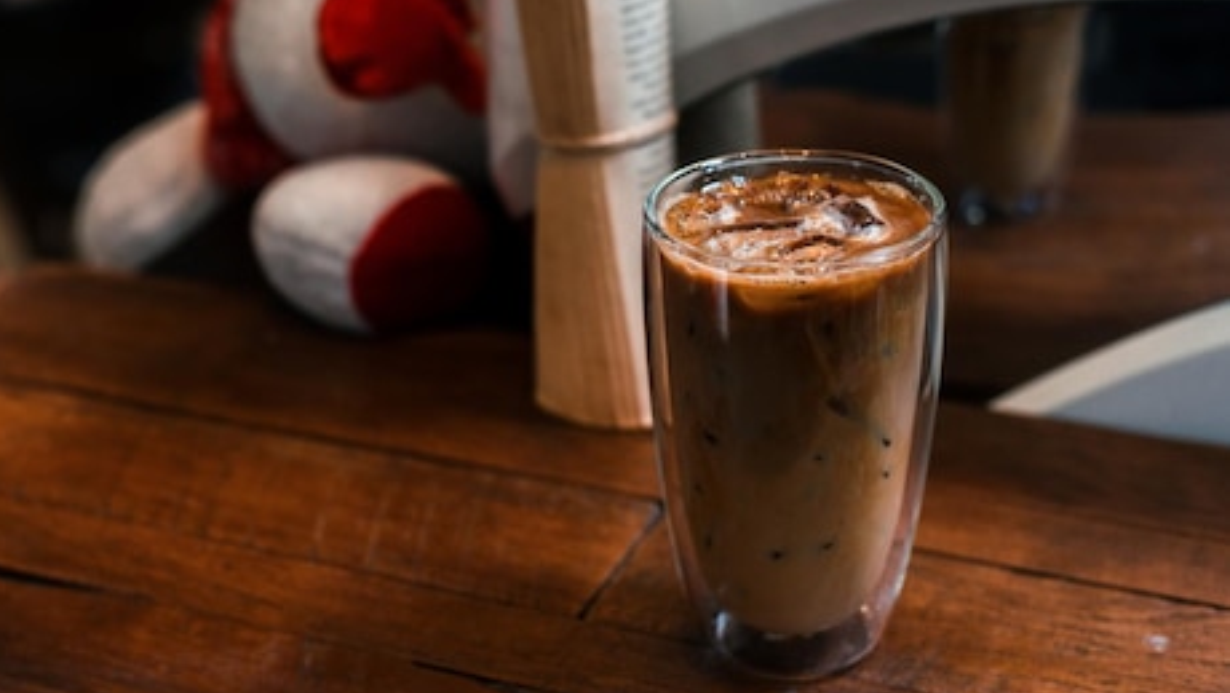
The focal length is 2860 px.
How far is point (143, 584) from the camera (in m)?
0.888
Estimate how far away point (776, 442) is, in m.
0.802
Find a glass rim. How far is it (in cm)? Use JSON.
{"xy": [798, 156], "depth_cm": 84.0}
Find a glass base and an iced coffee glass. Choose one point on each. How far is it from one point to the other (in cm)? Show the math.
Glass base: at (795, 648), depth ≈ 82.8 cm
Iced coffee glass: at (795, 394), depth ≈ 79.2 cm
Gap in the image plane ≈ 7.5 cm
Depth gap = 82.8 - 79.2 = 3.6 cm
Distance = √(gap in the image plane² + depth gap²) = √(7.5² + 3.6²) = 8.3 cm
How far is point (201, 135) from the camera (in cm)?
118.1
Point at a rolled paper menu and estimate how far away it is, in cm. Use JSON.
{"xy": [594, 111], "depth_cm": 93.1}
